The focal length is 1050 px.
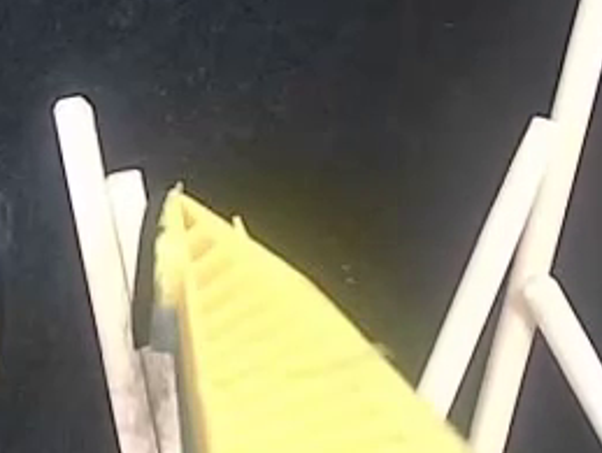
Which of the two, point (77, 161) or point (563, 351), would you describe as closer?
point (77, 161)

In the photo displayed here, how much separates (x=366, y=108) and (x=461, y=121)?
16 mm

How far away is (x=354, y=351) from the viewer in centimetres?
11.0

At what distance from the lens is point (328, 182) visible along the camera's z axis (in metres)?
0.17

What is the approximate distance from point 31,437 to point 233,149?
54 mm

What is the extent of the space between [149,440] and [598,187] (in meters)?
0.08

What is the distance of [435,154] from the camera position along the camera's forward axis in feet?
0.58

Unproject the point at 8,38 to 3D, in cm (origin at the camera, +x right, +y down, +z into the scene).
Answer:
(-4.3, -2.8, 15.2)

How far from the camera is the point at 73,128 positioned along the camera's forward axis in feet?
0.51

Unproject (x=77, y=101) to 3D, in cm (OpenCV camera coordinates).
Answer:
(-3.3, -1.9, 15.6)

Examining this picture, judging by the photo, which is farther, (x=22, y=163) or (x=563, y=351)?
(x=563, y=351)

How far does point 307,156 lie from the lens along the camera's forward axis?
169 millimetres

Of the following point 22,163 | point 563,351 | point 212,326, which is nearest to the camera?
point 212,326

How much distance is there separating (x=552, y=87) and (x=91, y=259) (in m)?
0.08

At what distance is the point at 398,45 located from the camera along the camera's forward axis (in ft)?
0.56

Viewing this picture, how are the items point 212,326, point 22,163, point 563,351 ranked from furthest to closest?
point 563,351, point 22,163, point 212,326

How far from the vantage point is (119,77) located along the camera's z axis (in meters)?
0.16

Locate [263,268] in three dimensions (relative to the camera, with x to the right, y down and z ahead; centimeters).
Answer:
(-0.4, 0.5, 12.3)

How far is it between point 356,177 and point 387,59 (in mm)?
19

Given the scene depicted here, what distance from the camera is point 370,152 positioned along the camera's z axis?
0.565ft

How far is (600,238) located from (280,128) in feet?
0.19

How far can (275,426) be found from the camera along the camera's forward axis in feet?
0.32
